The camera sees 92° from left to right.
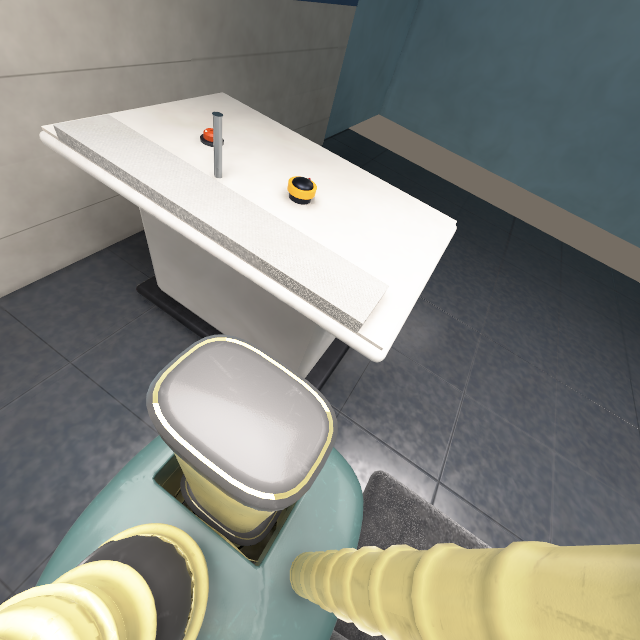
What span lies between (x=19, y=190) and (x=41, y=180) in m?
0.100

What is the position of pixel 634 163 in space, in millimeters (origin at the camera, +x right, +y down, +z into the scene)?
(3785, -1884, 3679)

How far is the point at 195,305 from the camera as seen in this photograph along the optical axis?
160.7 cm

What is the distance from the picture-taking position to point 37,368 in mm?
1404

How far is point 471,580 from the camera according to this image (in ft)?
0.386

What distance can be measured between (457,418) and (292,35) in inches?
113.75

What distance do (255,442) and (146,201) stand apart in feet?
3.486

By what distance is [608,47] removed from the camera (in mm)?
3267

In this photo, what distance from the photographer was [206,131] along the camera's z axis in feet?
4.096

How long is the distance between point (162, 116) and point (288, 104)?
1694 millimetres

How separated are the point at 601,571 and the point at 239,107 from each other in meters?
1.961

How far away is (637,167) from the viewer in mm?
3686

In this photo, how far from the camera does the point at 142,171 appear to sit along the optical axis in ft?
3.289

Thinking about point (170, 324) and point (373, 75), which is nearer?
point (170, 324)

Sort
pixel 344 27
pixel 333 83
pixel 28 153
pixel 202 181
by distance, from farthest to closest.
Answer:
pixel 333 83 → pixel 344 27 → pixel 28 153 → pixel 202 181

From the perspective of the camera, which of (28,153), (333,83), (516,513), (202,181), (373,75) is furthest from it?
(373,75)

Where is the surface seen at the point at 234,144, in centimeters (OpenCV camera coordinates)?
(-37.4, -76.9, 133.9)

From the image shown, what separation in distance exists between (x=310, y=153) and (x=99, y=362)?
143.9 cm

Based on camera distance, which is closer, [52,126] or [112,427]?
[52,126]

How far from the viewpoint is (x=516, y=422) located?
1.892 meters

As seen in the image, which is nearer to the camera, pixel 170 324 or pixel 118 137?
pixel 118 137

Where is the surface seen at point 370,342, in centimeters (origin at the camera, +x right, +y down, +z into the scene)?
(14.4, 6.4, 87.3)

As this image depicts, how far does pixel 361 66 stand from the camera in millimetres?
3487
